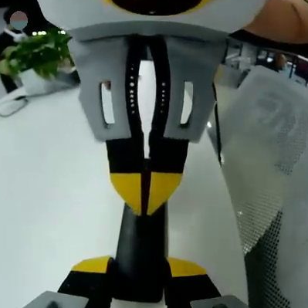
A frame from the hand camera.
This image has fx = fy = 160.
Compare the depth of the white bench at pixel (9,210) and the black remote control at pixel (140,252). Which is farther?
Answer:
The white bench.
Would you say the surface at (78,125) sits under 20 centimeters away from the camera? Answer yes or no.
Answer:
No.
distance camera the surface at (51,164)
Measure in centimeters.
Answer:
20.2 centimeters.
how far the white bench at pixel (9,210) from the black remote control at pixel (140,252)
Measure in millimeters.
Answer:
172 millimeters.
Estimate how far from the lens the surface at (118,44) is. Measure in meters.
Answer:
0.068 meters.
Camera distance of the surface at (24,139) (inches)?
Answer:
10.2 inches.
